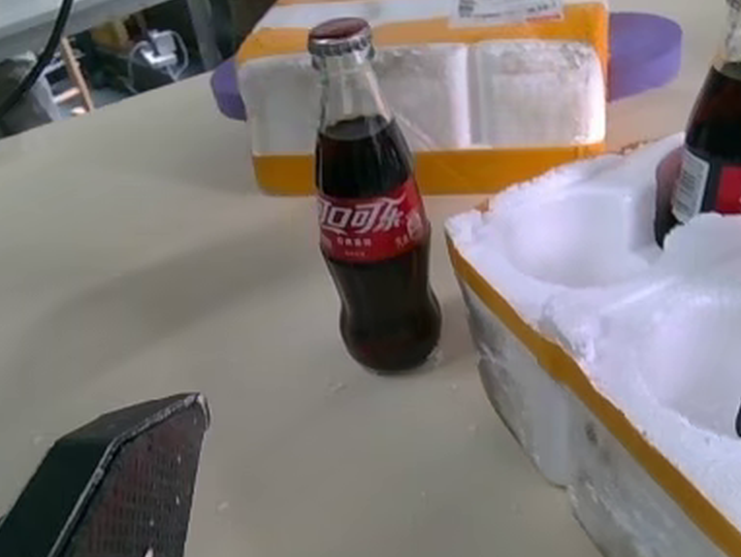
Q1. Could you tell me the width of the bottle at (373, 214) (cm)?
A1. About 4.6 cm across.

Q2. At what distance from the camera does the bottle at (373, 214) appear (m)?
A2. 0.344 m.

